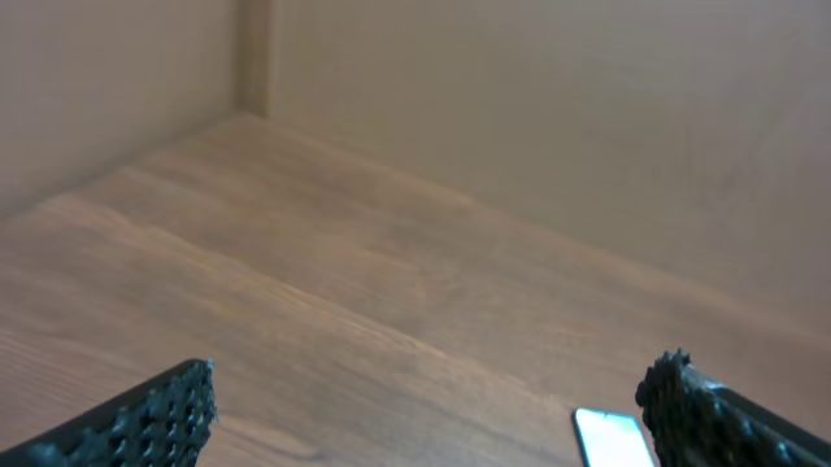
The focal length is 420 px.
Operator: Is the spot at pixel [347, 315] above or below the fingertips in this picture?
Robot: above
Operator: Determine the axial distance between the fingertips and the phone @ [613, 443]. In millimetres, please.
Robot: 229 mm
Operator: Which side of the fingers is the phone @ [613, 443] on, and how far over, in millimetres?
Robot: 207 mm right
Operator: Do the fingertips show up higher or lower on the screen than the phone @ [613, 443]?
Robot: higher
